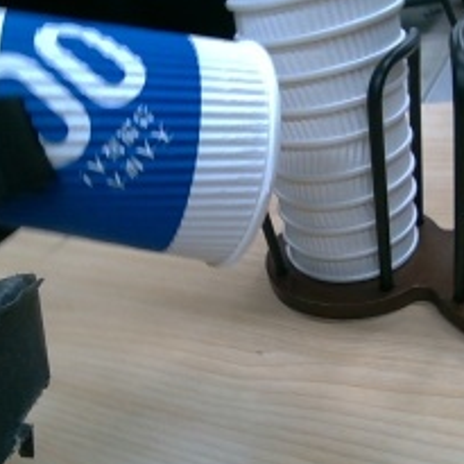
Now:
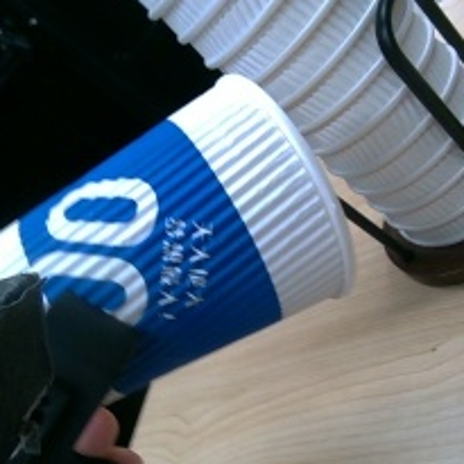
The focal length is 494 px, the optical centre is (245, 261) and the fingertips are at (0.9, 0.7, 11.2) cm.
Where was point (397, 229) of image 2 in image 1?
[286, 243]
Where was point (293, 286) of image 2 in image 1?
[195, 228]
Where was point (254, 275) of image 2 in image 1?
[175, 197]
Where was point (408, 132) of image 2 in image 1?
[346, 168]
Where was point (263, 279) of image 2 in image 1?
[179, 206]
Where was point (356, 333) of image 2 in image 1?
[202, 310]
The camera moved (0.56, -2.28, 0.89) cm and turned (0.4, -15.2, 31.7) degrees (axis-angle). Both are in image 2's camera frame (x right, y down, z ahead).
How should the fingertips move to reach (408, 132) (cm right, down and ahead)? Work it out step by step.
Same point in image 1: (346, 168)
Lens distortion: small
Without the rotation = (346, 168) rotated by (-0.4, 15.2, -31.7) degrees = (415, 85)
Disparity in y = 85 - 132 = -47 px
Pixels from centre = 85 - 261 = -176 px
Depth = (focal length * move down - pixels from centre * move ahead) / disparity = (494 * (-2.28) - (-176) * 0.89) / (-47) = (-1126.32 - (-156.64)) / (-47) = -969.68 / (-47) = 20.6 cm
Right of the camera = (x - centre x) * depth / focal length = (408 - 245) * 20.6 / 494 = 6.8 cm
Down from the camera = (y - centre y) * depth / focal length = (132 - 261) * 20.6 / 494 = -5.4 cm
Offset = (right, down, depth) - fingertips = (6.8, -5.4, 20.6) - (0.9, 0.7, 11.2) = (5.9, -6.1, 9.4) cm
Is that point where the fingertips would close? no
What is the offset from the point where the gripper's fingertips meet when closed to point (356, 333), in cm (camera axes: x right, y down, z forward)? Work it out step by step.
Same point in image 1: (202, 310)
Lens distortion: small
Without the rotation = (202, 310) rotated by (-0.4, 15.2, -31.7) degrees = (362, 294)
Disparity in y = 294 - 333 = -39 px
Pixels from centre = 294 - 261 = 33 px
Depth = (focal length * move down - pixels from centre * move ahead) / disparity = (494 * (-2.28) - 33 * 0.89) / (-39) = (-1126.32 - 29.37) / (-39) = -1155.69 / (-39) = 29.6 cm
Right of the camera = (x - centre x) * depth / focal length = (356 - 245) * 29.6 / 494 = 6.7 cm
Down from the camera = (y - centre y) * depth / focal length = (333 - 261) * 29.6 / 494 = 4.3 cm
Offset = (right, down, depth) - fingertips = (6.7, 4.3, 29.6) - (0.9, 0.7, 11.2) = (5.8, 3.6, 18.4) cm
Is that point where the fingertips would close? no
